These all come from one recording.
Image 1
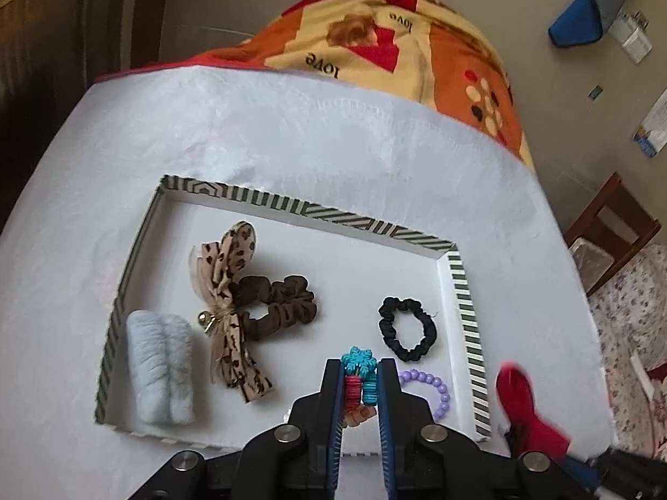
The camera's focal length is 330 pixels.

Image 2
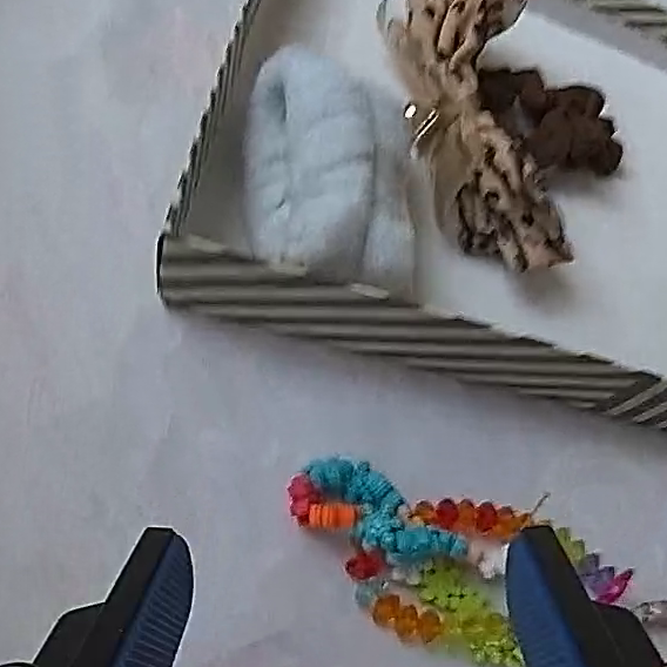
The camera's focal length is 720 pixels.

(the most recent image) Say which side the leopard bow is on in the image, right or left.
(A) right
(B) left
(A)
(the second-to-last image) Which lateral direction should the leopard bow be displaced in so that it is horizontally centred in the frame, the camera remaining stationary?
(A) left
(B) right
(B)
